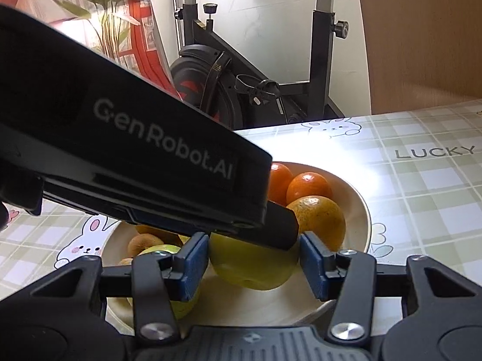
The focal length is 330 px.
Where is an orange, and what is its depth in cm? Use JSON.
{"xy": [308, 182], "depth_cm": 23.2}
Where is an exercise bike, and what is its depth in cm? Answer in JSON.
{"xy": [214, 78], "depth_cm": 117.7}
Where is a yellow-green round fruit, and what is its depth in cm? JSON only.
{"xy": [245, 265], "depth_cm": 12.3}
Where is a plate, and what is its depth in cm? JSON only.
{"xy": [223, 304], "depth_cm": 18.4}
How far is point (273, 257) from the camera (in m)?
0.124
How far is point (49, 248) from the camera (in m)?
0.275
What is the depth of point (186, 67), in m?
1.266
